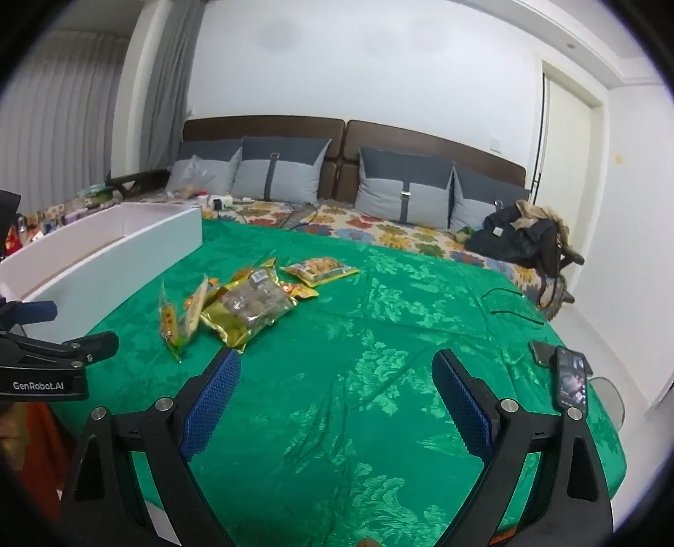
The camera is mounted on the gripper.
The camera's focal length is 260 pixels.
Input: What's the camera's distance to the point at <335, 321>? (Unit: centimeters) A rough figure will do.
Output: 40 cm
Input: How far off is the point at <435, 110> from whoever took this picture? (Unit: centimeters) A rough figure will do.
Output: 134 cm
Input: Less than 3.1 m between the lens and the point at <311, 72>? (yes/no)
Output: yes
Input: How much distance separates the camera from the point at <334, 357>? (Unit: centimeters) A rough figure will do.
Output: 32 cm
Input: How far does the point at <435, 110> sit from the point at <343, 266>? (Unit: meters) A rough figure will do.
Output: 1.48 m
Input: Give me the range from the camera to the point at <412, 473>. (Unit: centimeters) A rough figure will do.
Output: 19 cm
